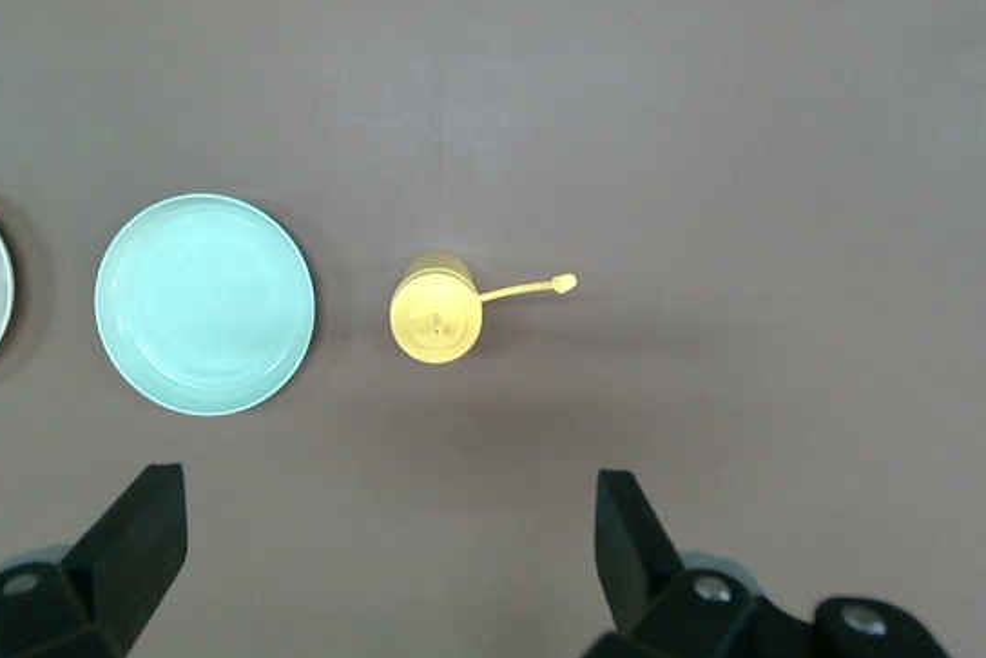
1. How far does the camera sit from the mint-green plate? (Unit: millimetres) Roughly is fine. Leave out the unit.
636
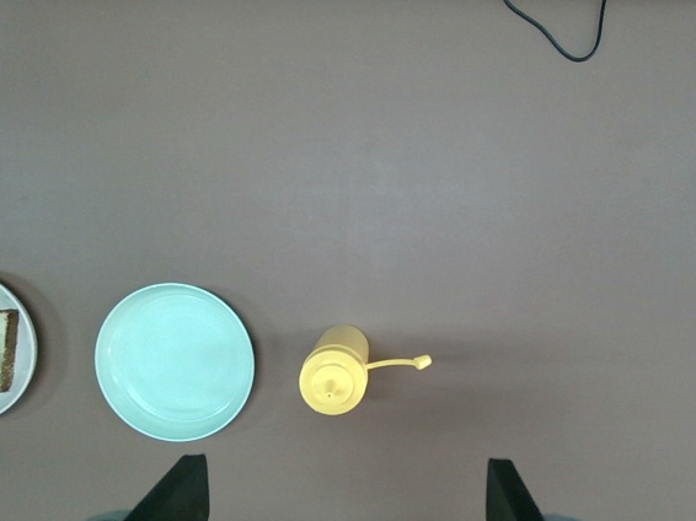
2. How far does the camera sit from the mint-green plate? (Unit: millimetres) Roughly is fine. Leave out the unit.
599
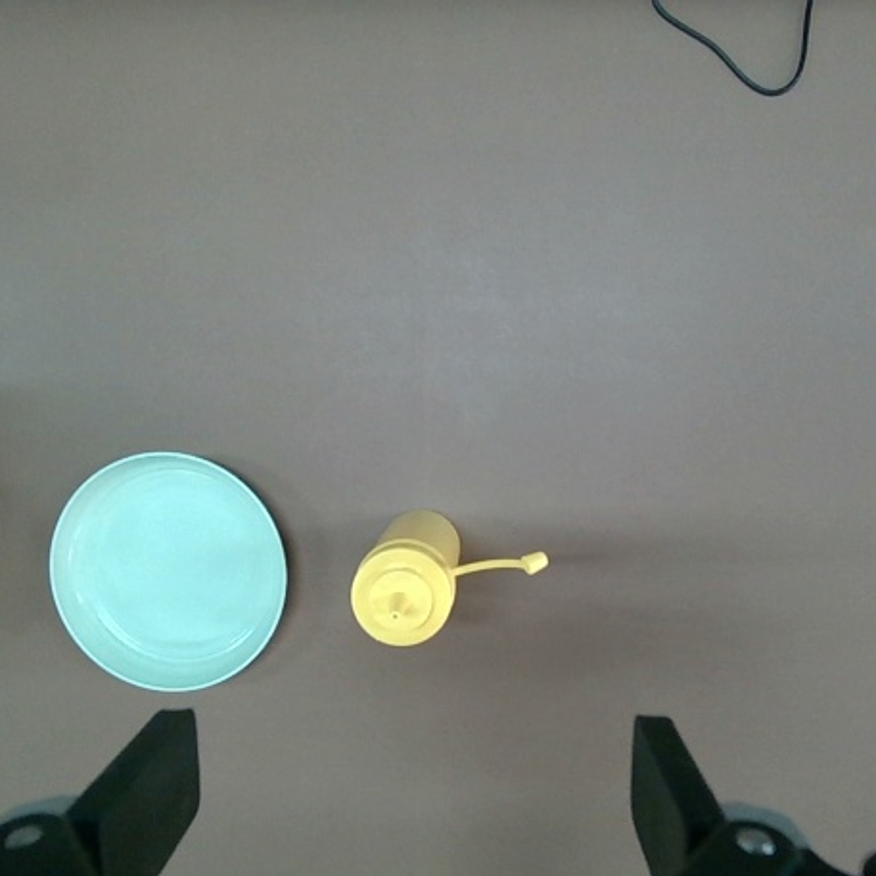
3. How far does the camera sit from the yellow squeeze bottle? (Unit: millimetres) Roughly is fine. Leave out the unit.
438
